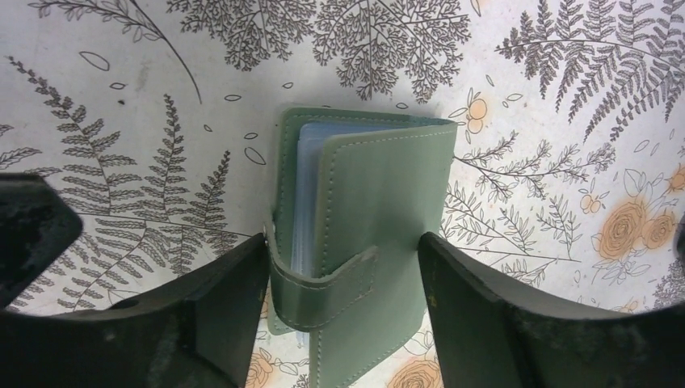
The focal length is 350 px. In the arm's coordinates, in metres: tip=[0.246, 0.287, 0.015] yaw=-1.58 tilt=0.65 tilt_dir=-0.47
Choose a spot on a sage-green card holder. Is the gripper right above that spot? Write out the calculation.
Sage-green card holder: pixel (355, 305)
Where the gripper would land: (343, 240)
Gap right in the picture ~ -0.004 m
Gap up in the picture ~ -0.013 m
Picture right, in the arm's axes = (cos(yaw), sin(yaw)) = (cos(-1.58), sin(-1.58)) = (-0.009, -1.000)
Picture up, in the arm's axes = (-sin(yaw), cos(yaw)) = (1.000, -0.009)
Move = gap right * picture right + gap up * picture up = -0.004 * (-0.009, -1.000) + (-0.013) * (1.000, -0.009) = (-0.013, 0.004) m
New position = tip + move = (0.246, 0.287) + (-0.013, 0.004) = (0.233, 0.291) m
Distance to move = sqrt((-0.013)**2 + 0.004**2) = 0.014 m
Lined up (within 0.02 m)? 0.014 < 0.02, so yes
